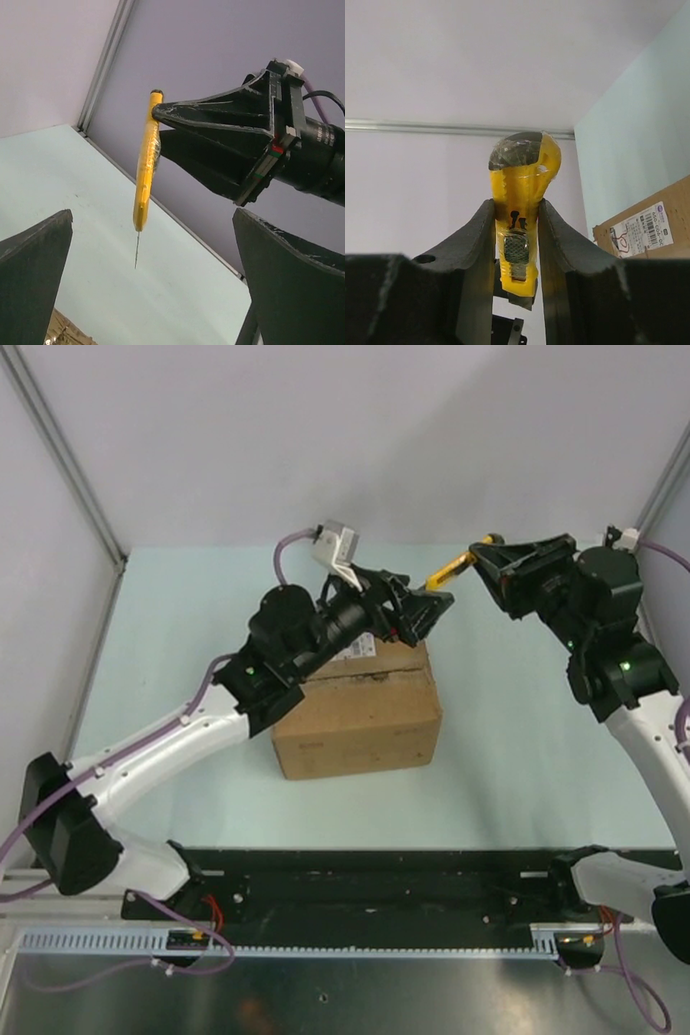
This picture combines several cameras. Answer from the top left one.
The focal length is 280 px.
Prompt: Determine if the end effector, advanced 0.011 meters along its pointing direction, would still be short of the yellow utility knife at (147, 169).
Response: yes

